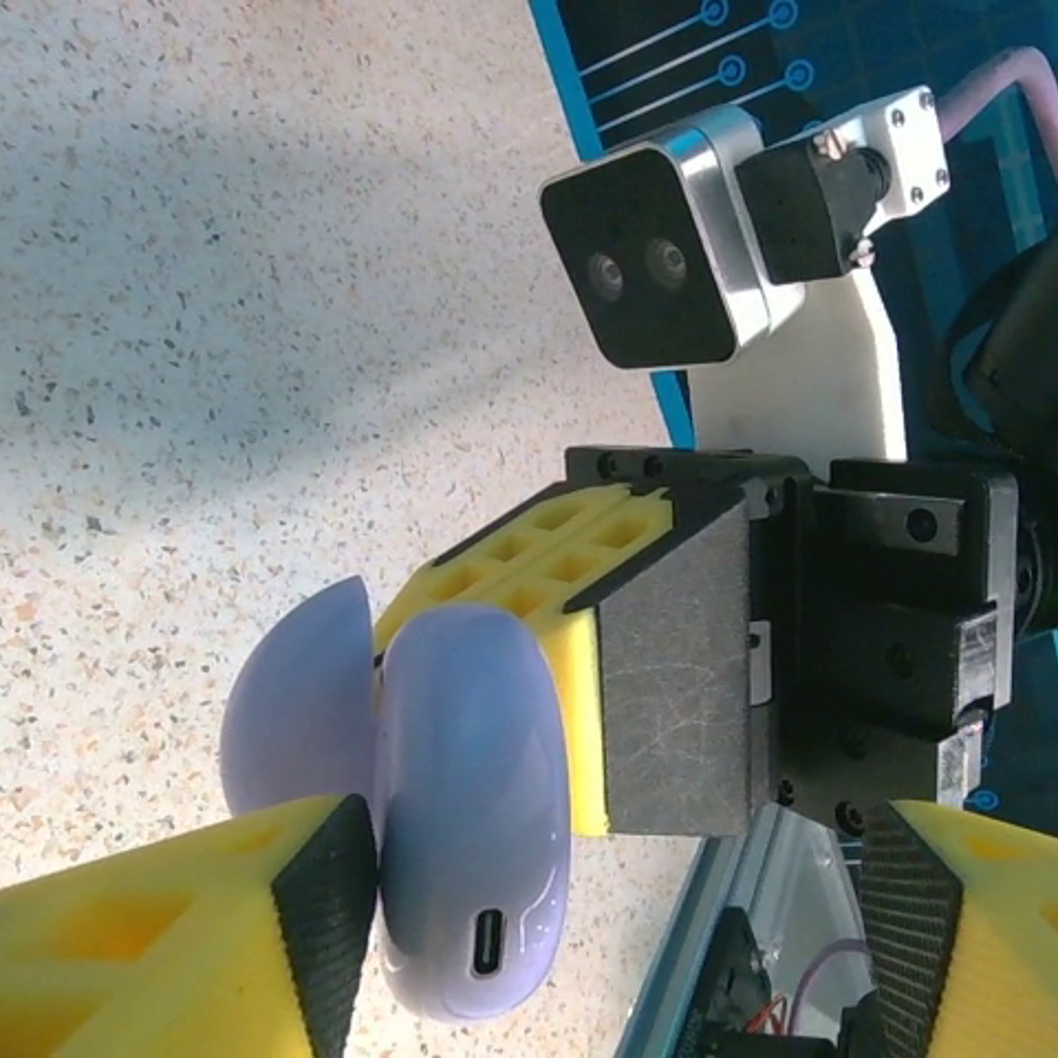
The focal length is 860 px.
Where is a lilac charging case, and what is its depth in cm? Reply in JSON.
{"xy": [470, 805], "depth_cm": 9.0}
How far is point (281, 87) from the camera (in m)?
0.301
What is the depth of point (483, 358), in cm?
38.5
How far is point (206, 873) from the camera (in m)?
0.074
